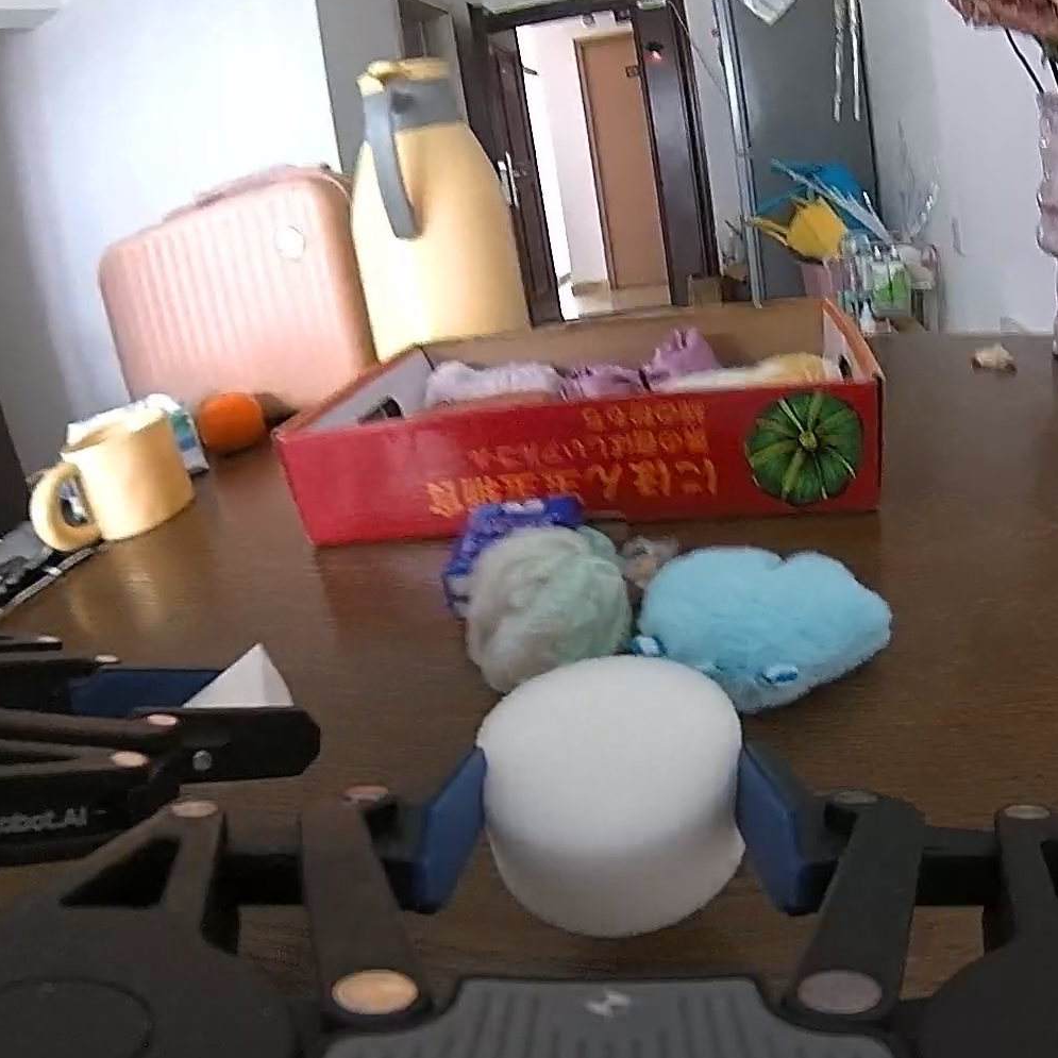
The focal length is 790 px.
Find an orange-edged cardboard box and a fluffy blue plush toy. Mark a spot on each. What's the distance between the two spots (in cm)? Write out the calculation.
Orange-edged cardboard box: pixel (375, 466), depth ~ 41.3 cm
Fluffy blue plush toy: pixel (771, 630), depth ~ 26.1 cm
Difference in the image plane ~ 19.6 cm
Depth difference = 41.3 - 26.1 = 15.2 cm
Distance = sqrt(difference in the image plane**2 + depth difference**2) = sqrt(19.6**2 + 15.2**2) = 24.8 cm
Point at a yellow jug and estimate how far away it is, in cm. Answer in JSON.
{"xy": [435, 235], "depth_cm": 59.2}
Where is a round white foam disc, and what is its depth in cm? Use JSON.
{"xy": [611, 763], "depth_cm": 12.9}
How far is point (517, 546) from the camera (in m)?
0.299
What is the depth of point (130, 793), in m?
0.133
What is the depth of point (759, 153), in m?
2.796
